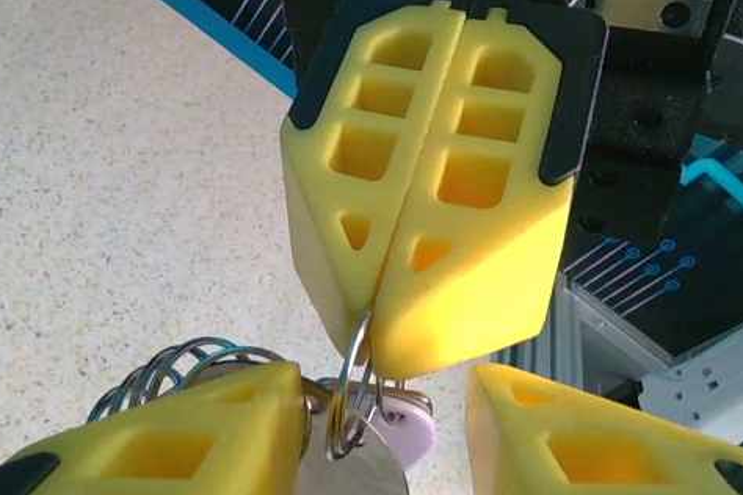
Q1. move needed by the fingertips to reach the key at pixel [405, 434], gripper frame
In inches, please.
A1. right by 0.1 inches, down by 0.6 inches and forward by 0.2 inches

